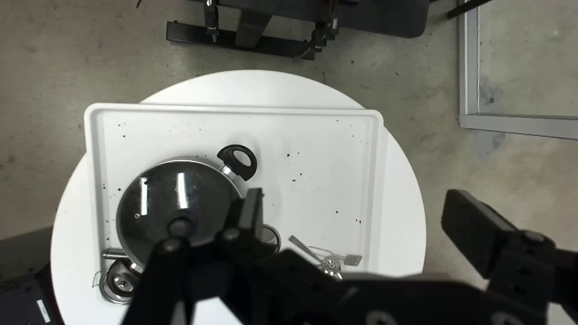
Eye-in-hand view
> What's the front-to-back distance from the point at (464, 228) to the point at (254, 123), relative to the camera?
Something like 0.63 metres.
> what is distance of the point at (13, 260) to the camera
1.49 metres from the camera.
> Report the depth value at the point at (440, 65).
It's about 1.75 metres away.
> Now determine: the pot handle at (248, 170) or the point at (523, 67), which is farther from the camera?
I'd go with the point at (523, 67).
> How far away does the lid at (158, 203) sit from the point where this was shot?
Depth: 0.66 metres.
